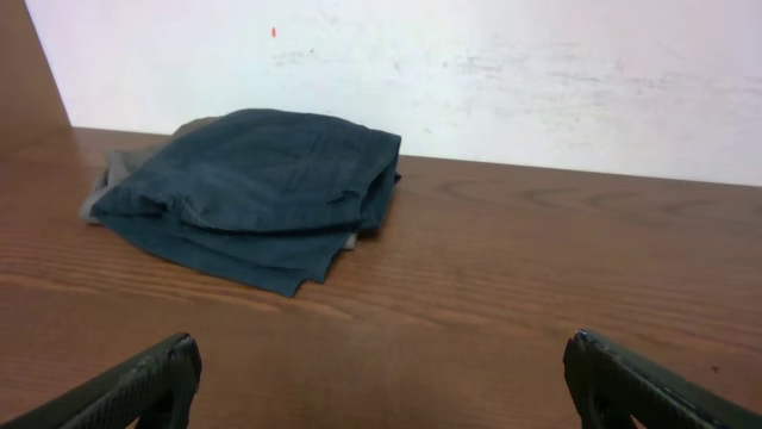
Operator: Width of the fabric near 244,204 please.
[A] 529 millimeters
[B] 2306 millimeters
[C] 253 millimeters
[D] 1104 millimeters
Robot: C
